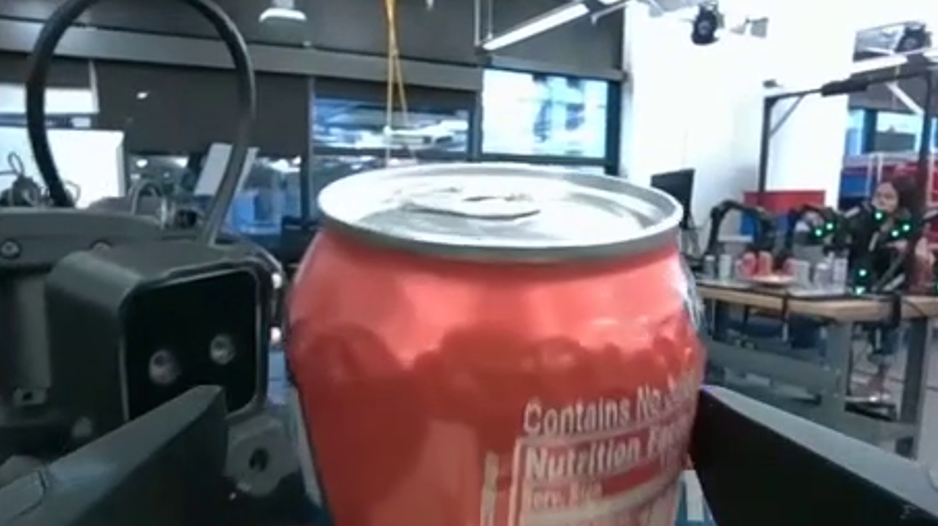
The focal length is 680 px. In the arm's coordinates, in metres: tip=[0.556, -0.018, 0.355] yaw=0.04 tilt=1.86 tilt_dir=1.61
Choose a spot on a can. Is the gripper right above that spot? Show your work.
Can: at (489, 427)
Going straight down, the gripper lands at: (475, 420)
Gap right in the image ≈ 0.000 m
Gap up in the image ≈ -0.026 m
Image right, in the arm's axes = (cos(yaw), sin(yaw)) = (cos(0.04), sin(0.04)) = (0.999, 0.040)
Image up, in the arm's axes = (-sin(yaw), cos(yaw)) = (-0.040, 0.999)
Move = gap right × image right + gap up × image up = 0.000 × (0.999, 0.040) + (-0.026) × (-0.040, 0.999) = (0.001, -0.026) m
Target = tip + move = (0.556, -0.018) + (0.001, -0.026) = (0.557, -0.044) m
Distance to move = √(0.001² + (-0.026)²) = 0.026 m
Lined up (within 0.02 m)? 0.026 ≥ 0.02, so no
